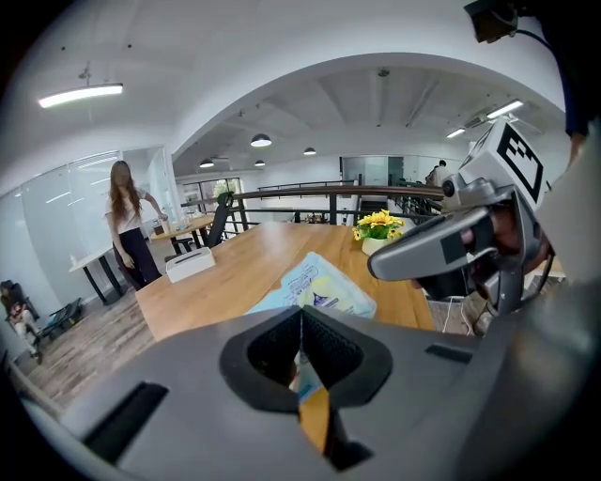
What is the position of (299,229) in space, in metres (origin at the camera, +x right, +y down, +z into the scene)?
(-0.010, -0.050, 0.912)

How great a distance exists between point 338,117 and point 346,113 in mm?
346

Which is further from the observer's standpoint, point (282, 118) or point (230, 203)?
point (282, 118)

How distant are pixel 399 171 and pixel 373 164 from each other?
4.081 feet

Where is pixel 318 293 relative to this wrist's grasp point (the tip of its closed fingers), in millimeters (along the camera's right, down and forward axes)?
(9, -2, 12)

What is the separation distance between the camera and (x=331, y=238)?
74.9cm

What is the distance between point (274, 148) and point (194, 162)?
3.494m

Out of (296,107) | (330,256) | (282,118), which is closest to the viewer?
(330,256)

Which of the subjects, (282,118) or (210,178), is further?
(210,178)

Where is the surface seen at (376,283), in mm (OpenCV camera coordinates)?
(235, 143, 400)

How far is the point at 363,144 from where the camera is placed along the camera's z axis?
505.7cm

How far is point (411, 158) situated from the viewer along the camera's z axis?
4767 mm

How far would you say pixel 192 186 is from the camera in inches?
193.40

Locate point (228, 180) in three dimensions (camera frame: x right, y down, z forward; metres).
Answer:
(-3.409, -2.689, 6.038)

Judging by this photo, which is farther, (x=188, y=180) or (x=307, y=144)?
(x=307, y=144)

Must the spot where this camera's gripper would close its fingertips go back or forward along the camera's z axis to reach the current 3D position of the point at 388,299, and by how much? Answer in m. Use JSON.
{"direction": "forward", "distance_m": 0.225}

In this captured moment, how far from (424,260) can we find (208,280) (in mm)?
614

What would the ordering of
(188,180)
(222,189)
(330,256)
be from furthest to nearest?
(222,189)
(188,180)
(330,256)

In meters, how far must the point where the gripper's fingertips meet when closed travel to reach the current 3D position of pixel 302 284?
0.021

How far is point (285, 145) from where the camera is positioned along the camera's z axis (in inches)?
228.54

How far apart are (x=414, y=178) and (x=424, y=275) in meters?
7.530

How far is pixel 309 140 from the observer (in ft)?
18.123

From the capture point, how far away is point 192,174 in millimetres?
4479

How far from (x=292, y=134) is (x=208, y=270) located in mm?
6649

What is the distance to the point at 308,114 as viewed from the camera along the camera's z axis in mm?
4019

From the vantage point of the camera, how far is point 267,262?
57.8cm

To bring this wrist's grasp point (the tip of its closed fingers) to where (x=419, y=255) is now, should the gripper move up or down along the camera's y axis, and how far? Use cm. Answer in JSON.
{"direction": "up", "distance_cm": 4.1}
